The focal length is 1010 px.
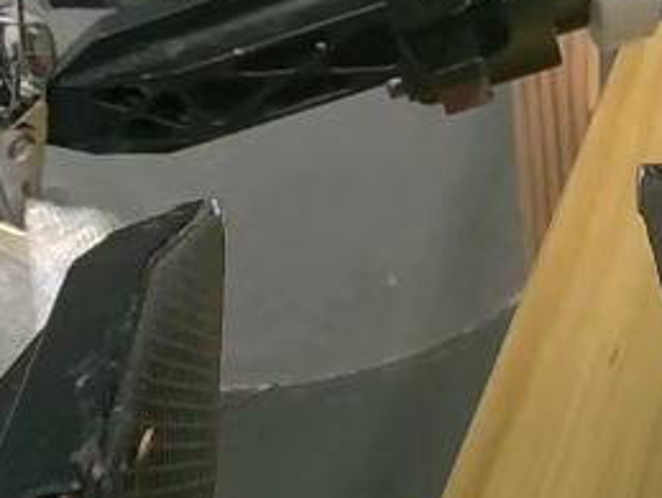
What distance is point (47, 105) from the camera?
16.2cm

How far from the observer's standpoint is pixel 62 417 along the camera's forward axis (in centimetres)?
7.1

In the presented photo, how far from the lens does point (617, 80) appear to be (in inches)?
20.60

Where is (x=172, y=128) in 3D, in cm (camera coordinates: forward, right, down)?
(16.9, -2.6, -2.0)

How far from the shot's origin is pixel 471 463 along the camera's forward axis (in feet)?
1.169

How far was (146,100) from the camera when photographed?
0.163 metres

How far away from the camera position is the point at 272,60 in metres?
0.159

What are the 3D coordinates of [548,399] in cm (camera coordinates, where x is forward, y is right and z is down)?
(37.0, 8.0, 5.4)

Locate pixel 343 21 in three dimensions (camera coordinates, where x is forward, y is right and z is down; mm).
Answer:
(154, 2, -35)

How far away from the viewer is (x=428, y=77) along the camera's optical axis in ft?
0.518

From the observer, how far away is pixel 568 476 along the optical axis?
0.347m

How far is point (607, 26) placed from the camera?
15.7 centimetres
